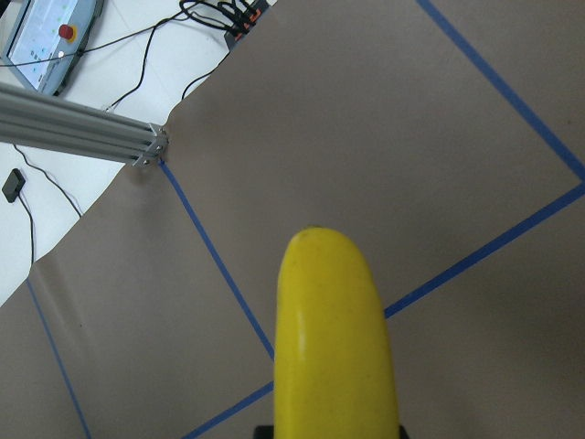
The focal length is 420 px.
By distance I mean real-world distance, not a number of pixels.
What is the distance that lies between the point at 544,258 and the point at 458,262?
77 millimetres

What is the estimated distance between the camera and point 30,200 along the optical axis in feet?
3.172

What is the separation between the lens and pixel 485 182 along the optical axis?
1.391 ft

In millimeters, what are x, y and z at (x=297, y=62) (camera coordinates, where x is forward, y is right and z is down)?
(528, 6, -195)

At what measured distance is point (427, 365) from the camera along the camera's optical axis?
0.447m

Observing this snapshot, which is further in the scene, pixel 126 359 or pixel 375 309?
pixel 126 359

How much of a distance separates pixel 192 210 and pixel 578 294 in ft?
1.533

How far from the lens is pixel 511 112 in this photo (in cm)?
41.4

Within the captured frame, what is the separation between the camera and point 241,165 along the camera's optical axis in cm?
56.5

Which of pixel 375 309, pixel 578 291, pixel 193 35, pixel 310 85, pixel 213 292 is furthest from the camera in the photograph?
pixel 193 35

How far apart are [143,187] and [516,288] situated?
0.520 m

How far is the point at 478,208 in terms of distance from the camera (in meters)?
0.427

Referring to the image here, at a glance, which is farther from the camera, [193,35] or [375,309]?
[193,35]

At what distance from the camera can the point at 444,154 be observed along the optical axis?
0.443 m

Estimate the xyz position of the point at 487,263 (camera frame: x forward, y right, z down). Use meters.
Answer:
(0.421, 0.195, 0.046)

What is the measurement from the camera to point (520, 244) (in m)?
0.408

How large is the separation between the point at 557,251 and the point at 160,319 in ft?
1.694

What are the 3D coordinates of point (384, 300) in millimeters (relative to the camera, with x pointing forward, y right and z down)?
(471, 102, 92)

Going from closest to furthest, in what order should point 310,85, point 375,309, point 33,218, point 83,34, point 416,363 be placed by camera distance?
point 375,309
point 416,363
point 310,85
point 83,34
point 33,218

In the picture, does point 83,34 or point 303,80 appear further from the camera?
point 83,34

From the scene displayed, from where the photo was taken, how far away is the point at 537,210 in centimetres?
40.2

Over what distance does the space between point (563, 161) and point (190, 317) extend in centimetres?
49.0

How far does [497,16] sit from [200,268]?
465 mm
